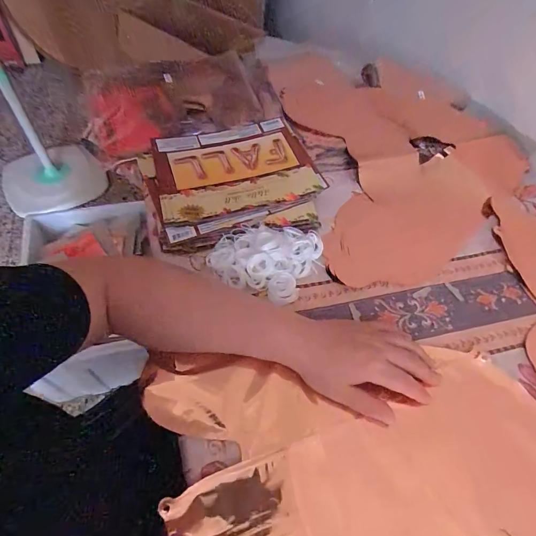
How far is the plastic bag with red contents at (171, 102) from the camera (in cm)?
61.5
